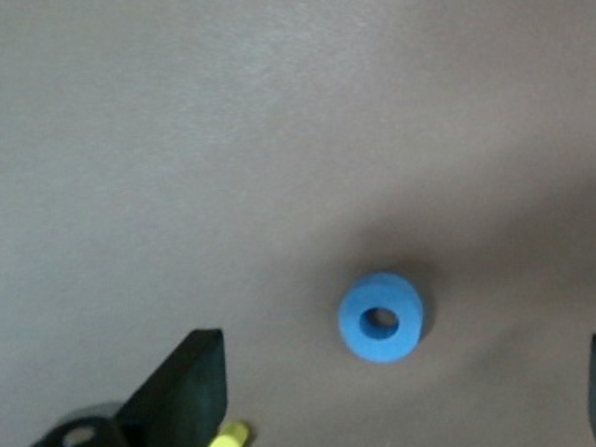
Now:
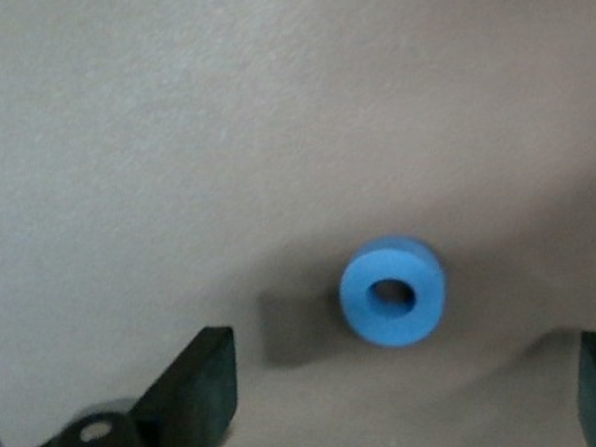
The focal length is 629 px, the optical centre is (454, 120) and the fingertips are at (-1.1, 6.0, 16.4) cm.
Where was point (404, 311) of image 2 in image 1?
[390, 333]
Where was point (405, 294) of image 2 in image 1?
[391, 319]
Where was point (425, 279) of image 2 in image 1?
[406, 307]
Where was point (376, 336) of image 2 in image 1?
[367, 353]
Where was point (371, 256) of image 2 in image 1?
[363, 289]
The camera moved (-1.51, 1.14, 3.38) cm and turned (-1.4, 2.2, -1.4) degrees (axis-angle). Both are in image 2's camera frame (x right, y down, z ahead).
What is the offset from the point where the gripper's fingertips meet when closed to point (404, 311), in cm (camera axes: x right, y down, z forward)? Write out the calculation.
Same point in image 1: (390, 333)
Lens distortion: small
Corrected for the turn = (390, 333) rotated by (1.4, -2.2, 1.4) degrees = (361, 315)
Shift in x = 361 − 404 = -43 px
Pixels from centre = 361 − 454 = -93 px
Depth = (focal length × move right − pixels from centre × move ahead) / shift = (629 × (-1.51) − (-93) × 3.38) / (-43) = (-949.79 − (-314.34)) / (-43) = -635.45 / (-43) = 14.8 cm
Right of the camera = (x − centre x) × depth / focal length = (404 − 454) × 14.8 / 629 = -1.2 cm
Down from the camera = (y − centre y) × depth / focal length = (311 − 120) × 14.8 / 629 = 4.5 cm
Offset = (right, down, depth) − fingertips = (-1.2, 4.5, 14.8) − (-1.1, 6.0, 16.4) = (-0.1, -1.5, -1.6) cm
Between the fingers? maybe
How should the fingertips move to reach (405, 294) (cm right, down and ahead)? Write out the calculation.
Same point in image 1: (391, 319)
Lens distortion: small
Corrected for the turn = (391, 319) rotated by (1.4, -2.2, 1.4) degrees = (362, 301)
Shift in x = 362 − 405 = -43 px
Pixels from centre = 362 − 454 = -92 px
Depth = (focal length × move right − pixels from centre × move ahead) / shift = (629 × (-1.51) − (-92) × 3.38) / (-43) = (-949.79 − (-310.96)) / (-43) = -638.83 / (-43) = 14.9 cm
Right of the camera = (x − centre x) × depth / focal length = (405 − 454) × 14.9 / 629 = -1.2 cm
Down from the camera = (y − centre y) × depth / focal length = (294 − 120) × 14.9 / 629 = 4.1 cm
Offset = (right, down, depth) − fingertips = (-1.2, 4.1, 14.9) − (-1.1, 6.0, 16.4) = (-0.1, -1.9, -1.5) cm
Between the fingers? no
